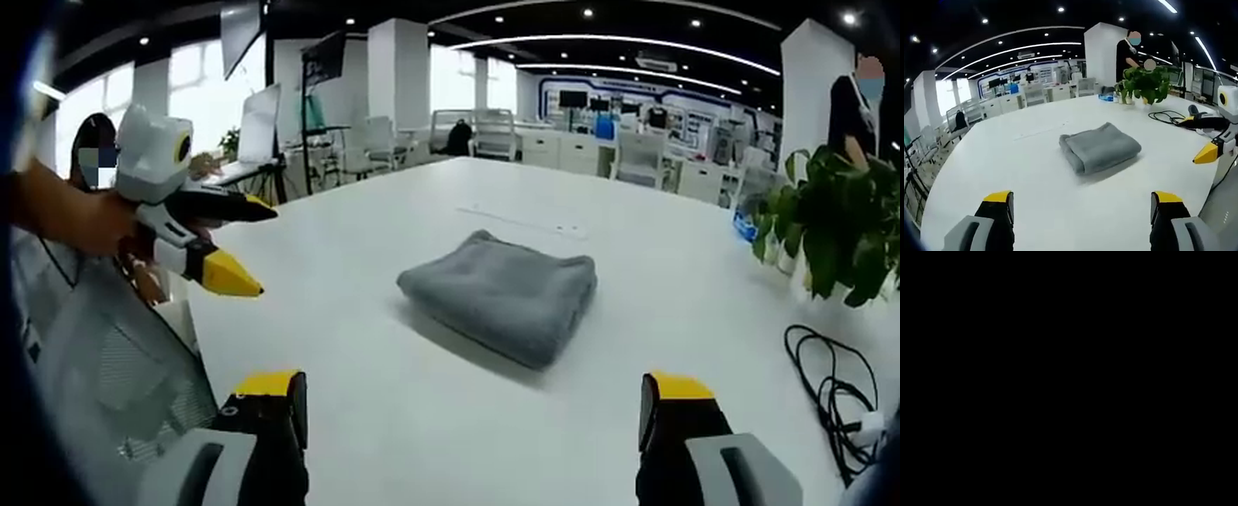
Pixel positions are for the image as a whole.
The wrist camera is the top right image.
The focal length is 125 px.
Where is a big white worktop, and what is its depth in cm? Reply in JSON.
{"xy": [1038, 188], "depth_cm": 25.8}
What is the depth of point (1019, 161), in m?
0.348
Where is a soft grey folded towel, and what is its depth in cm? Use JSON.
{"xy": [1100, 147], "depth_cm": 33.1}
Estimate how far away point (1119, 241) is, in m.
0.147
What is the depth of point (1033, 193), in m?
0.243
